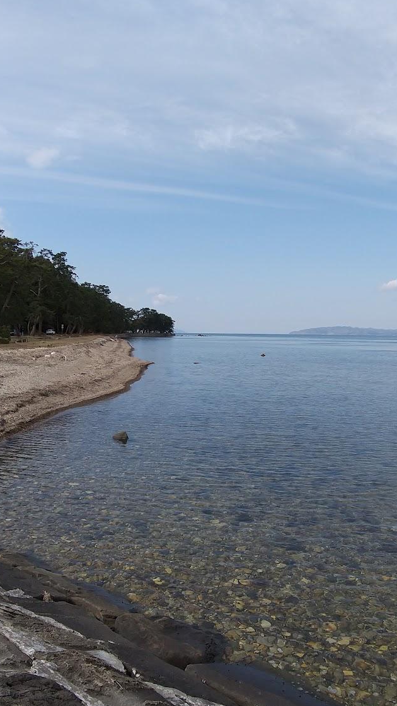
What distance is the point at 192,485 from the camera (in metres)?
18.4

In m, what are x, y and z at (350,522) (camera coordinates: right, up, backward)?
(3.86, -4.34, -14.51)

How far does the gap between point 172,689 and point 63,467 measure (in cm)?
1511

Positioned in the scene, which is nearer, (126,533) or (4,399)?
(126,533)

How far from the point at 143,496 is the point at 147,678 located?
10134mm

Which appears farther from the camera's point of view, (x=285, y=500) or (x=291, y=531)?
(x=285, y=500)

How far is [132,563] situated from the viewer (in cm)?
1213

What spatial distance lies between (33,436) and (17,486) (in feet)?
30.5

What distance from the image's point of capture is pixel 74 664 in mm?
6698

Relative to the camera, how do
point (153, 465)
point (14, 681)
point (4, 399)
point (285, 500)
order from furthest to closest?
point (4, 399) > point (153, 465) > point (285, 500) > point (14, 681)

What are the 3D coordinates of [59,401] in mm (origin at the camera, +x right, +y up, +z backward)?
(-8973, -3258, -38314)

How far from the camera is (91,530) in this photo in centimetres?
1413

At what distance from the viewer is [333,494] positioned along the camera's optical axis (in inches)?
674

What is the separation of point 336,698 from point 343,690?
24 cm

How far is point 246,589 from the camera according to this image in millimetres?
10671

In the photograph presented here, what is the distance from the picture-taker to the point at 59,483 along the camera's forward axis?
18.9 meters

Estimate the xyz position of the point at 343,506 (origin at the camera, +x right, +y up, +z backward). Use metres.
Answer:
(4.03, -4.30, -15.87)

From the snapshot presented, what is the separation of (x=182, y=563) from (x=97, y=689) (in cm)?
590

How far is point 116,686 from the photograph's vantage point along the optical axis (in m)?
6.29

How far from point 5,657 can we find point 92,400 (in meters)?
35.4

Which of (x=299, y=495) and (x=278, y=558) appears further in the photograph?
(x=299, y=495)

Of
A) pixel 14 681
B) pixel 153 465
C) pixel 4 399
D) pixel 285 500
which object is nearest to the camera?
pixel 14 681

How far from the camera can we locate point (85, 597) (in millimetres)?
10174
